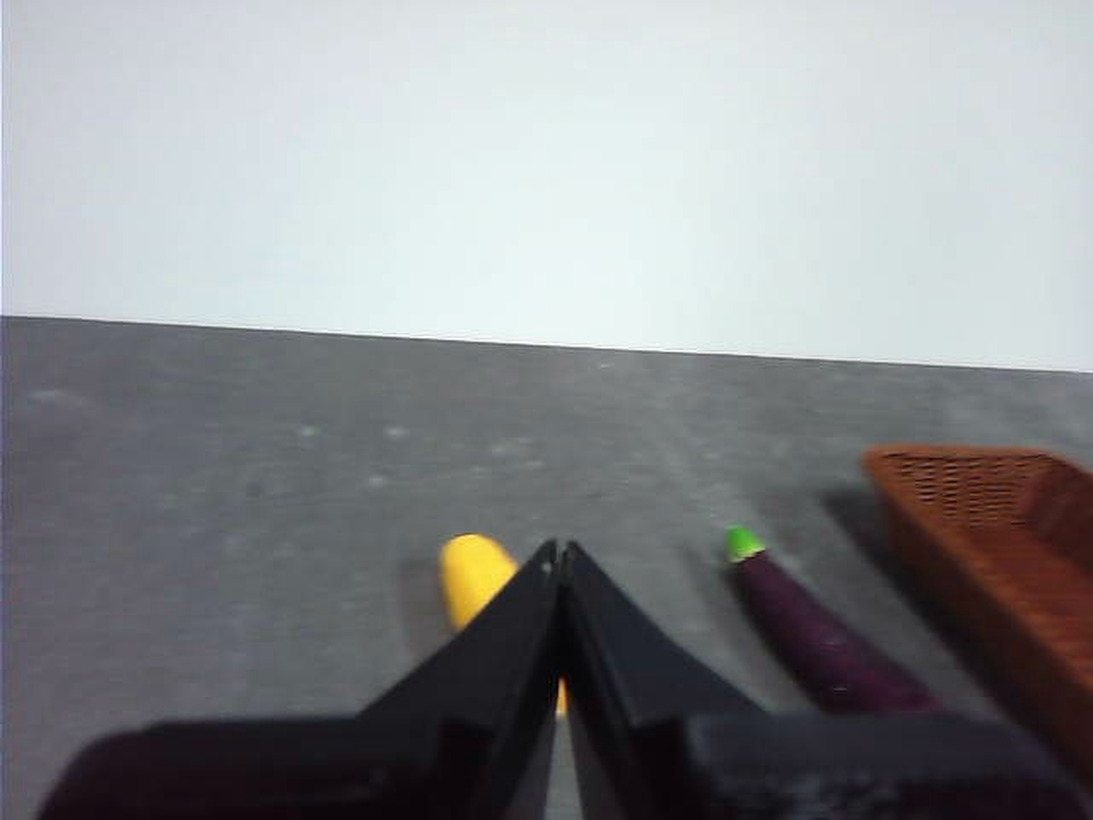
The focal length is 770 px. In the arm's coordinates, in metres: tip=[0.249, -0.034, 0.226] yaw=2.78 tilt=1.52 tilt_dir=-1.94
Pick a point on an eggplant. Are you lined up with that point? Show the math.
Eggplant: pixel (818, 631)
Where the gripper would land, going straight down: below the image
Offset right in the image ≈ 0.169 m
Offset up in the image ≈ 0.229 m
Image right, in the arm's axes = (cos(yaw), sin(yaw)) = (cos(2.78), sin(2.78)) = (-0.935, 0.354)
Image up, in the arm's axes = (-sin(yaw), cos(yaw)) = (-0.354, -0.935)
Move = offset right * image right + offset up * image up = 0.169 * (-0.935, 0.354) + 0.229 * (-0.354, -0.935) = (-0.239, -0.154) m
Goal = tip + move = (0.249, -0.034) + (-0.239, -0.154) = (0.010, -0.188) m
Distance to move = sqrt((-0.239)^2 + (-0.154)^2) = 0.284 m
Lined up (within 0.02 m)? 0.284 >= 0.02, so no
